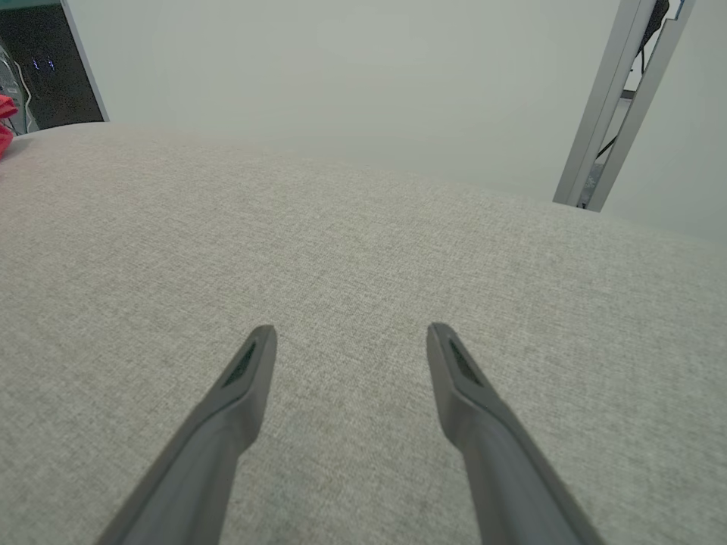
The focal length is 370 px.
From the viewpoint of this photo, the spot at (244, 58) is 65 centimetres away.
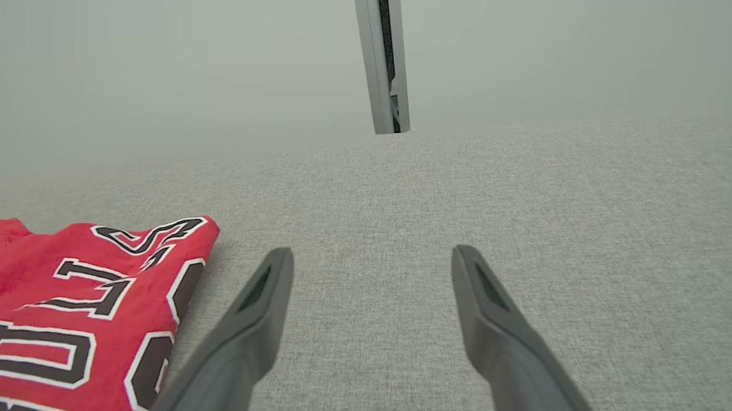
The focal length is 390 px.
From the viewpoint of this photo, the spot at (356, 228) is 27 centimetres away.
